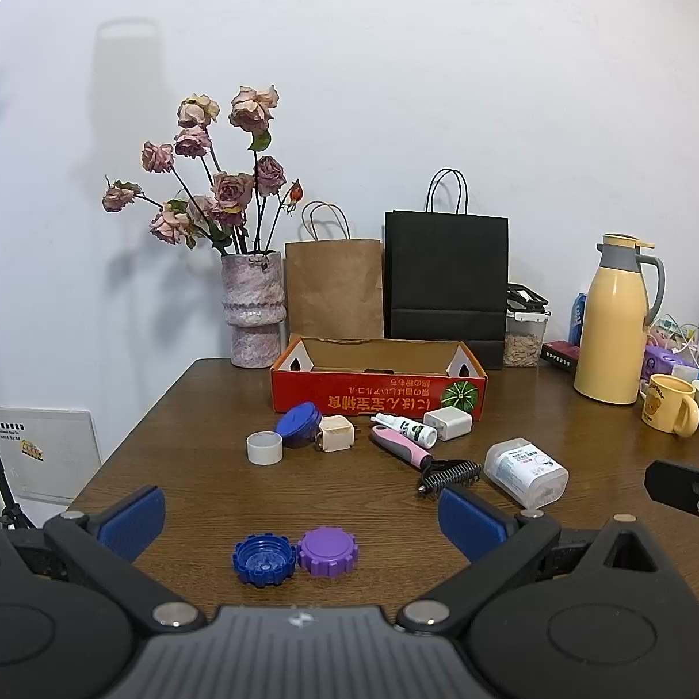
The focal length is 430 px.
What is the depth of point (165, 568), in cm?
34.0
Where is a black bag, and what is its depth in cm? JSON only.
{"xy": [447, 264], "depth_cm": 79.5}
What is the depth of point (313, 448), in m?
0.551
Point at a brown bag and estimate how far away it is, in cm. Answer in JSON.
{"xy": [332, 278], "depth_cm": 86.4}
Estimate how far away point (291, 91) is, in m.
0.784
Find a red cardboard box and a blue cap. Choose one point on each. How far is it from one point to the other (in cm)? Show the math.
Red cardboard box: pixel (348, 376), depth ≈ 61.8 cm
Blue cap: pixel (264, 558), depth ≈ 33.3 cm
Gap across the image ≈ 18.2 cm
Depth gap = 61.8 − 33.3 = 28.5 cm
Distance = √(gap across the image² + depth gap²) = √(18.2² + 28.5²) = 33.8 cm
